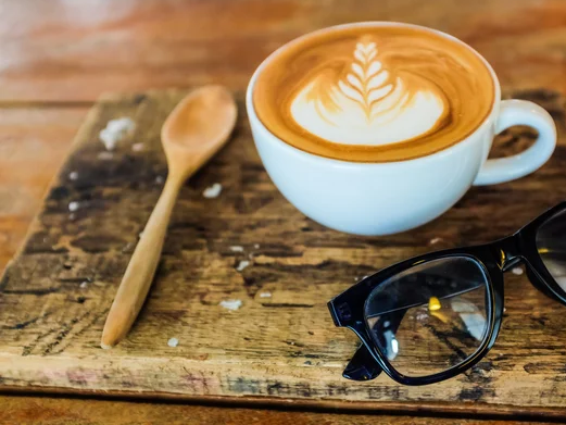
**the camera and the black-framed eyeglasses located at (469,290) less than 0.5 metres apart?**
Yes.

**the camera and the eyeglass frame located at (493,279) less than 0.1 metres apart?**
No.

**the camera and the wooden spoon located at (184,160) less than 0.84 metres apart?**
Yes.

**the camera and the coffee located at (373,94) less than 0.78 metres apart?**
Yes.

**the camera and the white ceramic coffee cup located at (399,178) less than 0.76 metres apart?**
Yes.

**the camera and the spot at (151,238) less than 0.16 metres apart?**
No.

